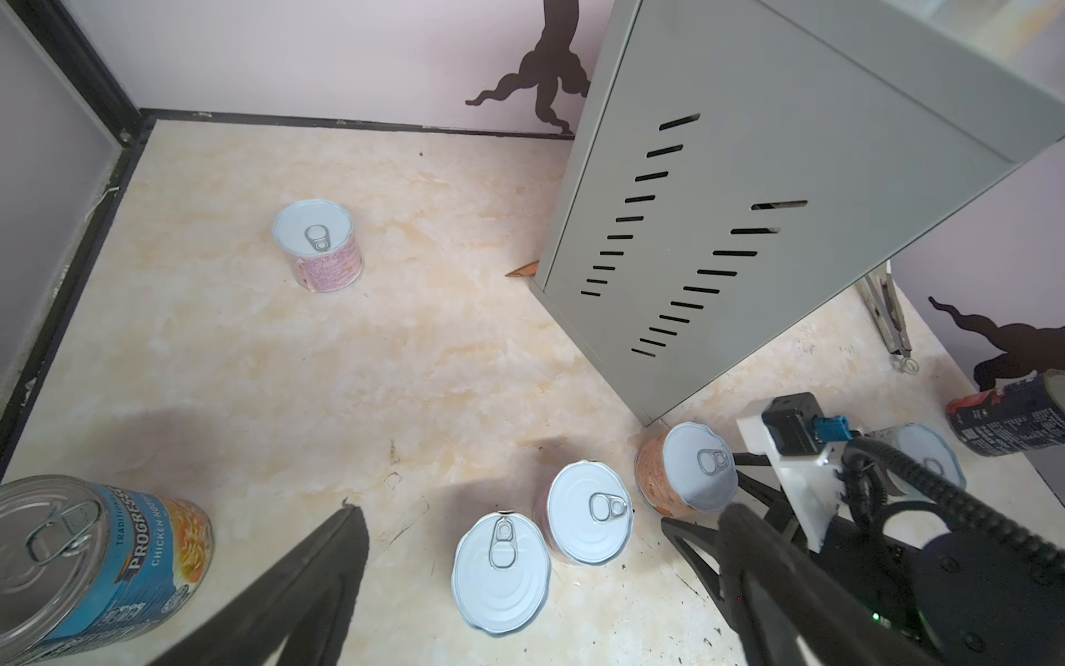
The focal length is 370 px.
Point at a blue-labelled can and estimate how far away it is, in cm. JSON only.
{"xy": [105, 553], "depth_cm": 20.5}
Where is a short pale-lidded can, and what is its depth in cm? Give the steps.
Pixel: (582, 511)
Edges: (552, 549), (621, 481)
Size in the image = sqrt((621 - 552)^2 + (549 - 481)^2) = 97 px
Physical size ≈ 7.8 cm
Distance from the camera = focal length * physical size / size in the image = 370 * 7.8 / 97 = 29.8 cm
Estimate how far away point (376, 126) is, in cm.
57.9
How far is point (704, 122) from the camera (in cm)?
22.3
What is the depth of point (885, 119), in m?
0.16
